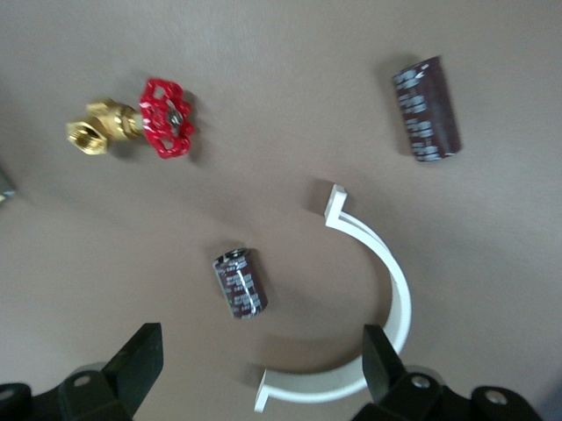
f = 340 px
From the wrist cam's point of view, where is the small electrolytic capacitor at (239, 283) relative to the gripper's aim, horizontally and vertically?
2.3 cm to the left; 0.3 cm up

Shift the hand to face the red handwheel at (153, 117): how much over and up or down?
6.8 cm to the left; 11.6 cm up

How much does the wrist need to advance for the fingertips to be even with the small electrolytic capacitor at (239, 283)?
8.9 cm

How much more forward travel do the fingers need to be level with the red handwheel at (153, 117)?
4.9 cm

